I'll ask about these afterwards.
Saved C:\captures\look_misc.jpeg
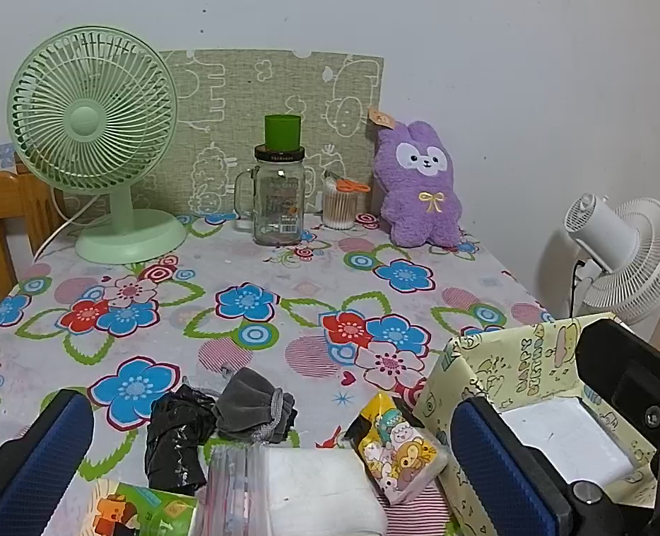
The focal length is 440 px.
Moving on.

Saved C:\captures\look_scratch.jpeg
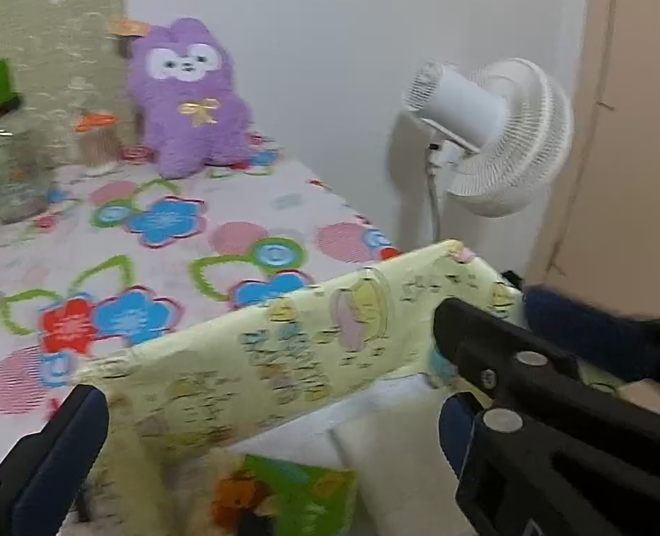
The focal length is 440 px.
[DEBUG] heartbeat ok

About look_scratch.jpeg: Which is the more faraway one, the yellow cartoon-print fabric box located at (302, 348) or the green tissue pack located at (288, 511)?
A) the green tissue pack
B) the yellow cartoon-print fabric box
B)
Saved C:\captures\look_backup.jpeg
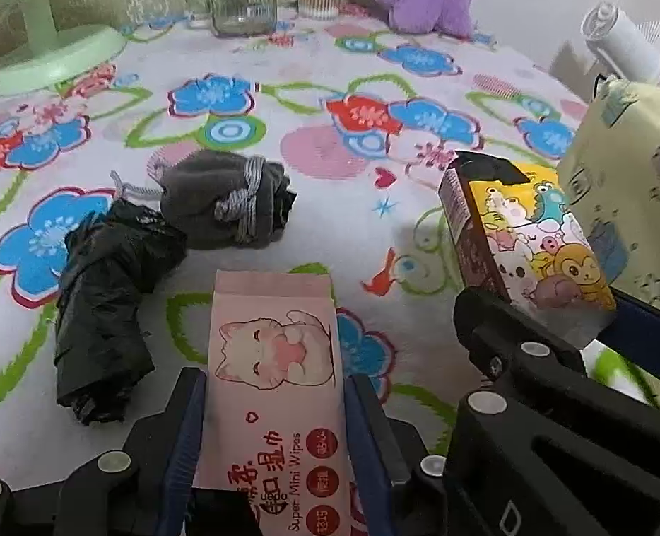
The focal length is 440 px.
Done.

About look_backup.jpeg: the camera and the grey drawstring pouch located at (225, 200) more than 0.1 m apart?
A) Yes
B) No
A)
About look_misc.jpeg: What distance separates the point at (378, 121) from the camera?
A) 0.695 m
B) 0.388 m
A)
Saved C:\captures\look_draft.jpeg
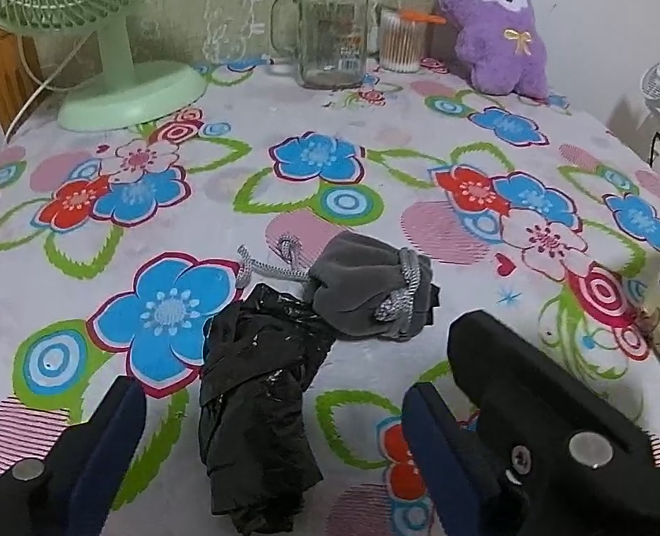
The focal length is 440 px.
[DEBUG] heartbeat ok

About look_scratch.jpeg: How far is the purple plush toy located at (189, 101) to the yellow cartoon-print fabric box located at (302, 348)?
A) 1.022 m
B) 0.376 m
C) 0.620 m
B)
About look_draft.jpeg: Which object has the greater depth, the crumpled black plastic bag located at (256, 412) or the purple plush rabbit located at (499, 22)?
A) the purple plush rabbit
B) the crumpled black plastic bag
A)
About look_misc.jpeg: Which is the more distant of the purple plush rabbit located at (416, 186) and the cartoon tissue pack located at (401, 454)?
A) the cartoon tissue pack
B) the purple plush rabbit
B)
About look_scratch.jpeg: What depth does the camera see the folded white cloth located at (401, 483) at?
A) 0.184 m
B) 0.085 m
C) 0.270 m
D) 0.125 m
A)
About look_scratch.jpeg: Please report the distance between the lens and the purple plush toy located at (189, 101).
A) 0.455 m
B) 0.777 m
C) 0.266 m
A)
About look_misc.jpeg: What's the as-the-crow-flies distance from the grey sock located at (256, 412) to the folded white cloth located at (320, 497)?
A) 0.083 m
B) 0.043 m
A)
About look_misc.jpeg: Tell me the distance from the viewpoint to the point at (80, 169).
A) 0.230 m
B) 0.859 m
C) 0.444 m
C)
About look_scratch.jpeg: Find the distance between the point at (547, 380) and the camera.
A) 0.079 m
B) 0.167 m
A)
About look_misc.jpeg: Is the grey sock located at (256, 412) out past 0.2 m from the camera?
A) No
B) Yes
B)
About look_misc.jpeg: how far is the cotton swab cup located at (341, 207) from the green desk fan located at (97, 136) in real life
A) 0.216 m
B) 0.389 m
B)
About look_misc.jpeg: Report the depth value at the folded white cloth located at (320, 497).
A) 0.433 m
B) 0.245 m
B)
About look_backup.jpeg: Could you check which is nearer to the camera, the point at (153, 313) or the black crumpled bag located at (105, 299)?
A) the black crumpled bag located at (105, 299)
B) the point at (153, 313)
A)
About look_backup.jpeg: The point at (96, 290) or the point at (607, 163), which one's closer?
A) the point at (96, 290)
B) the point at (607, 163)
A)
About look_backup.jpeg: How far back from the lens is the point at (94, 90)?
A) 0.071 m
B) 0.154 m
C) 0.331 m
C)
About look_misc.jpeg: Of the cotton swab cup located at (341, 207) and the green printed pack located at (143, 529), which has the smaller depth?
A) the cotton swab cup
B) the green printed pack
B)
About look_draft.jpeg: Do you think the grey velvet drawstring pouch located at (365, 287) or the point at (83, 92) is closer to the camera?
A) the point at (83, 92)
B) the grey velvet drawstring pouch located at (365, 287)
B)
